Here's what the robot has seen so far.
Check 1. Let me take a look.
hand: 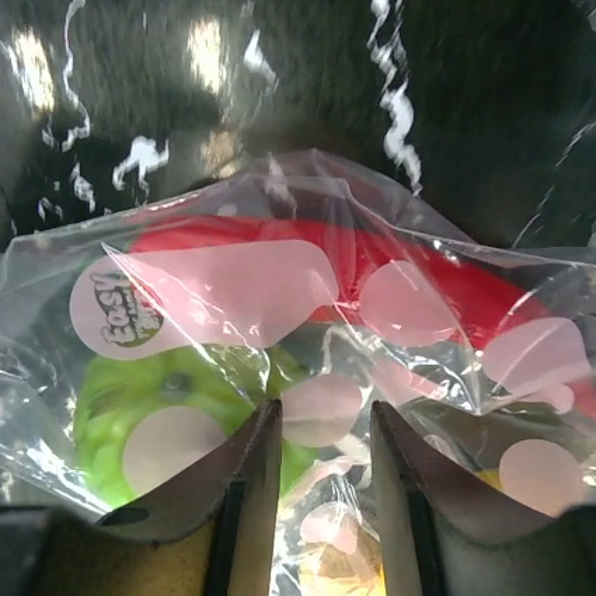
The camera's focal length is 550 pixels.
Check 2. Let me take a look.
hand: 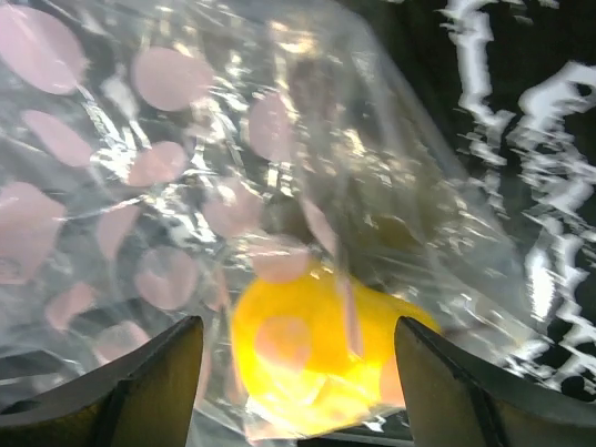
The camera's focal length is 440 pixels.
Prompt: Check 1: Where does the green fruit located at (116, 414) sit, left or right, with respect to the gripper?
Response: Left

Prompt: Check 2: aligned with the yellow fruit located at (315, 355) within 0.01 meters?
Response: No

